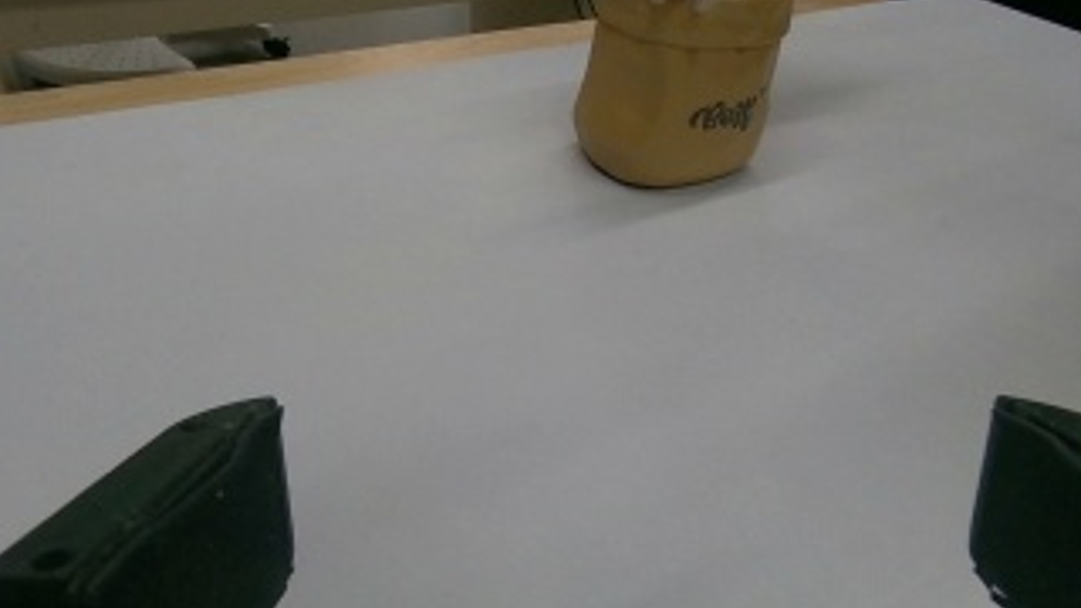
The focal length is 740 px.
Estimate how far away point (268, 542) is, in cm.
8.2
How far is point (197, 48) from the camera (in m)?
1.90
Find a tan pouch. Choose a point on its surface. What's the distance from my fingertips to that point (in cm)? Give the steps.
Where the fingertips would meet: pixel (614, 430), depth ≈ 11.4 cm
Tan pouch: pixel (673, 103), depth ≈ 29.0 cm
Forward = object depth - fingertip depth = 29.0 - 11.4 = 17.6 cm
Right of the fingertips ≈ 3.9 cm
Down from the fingertips ≈ -11.8 cm
Total distance = √(forward² + right² + down²) = √(17.6² + 3.9² + (-11.8)²) = 21.5 cm
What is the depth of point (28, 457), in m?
0.19
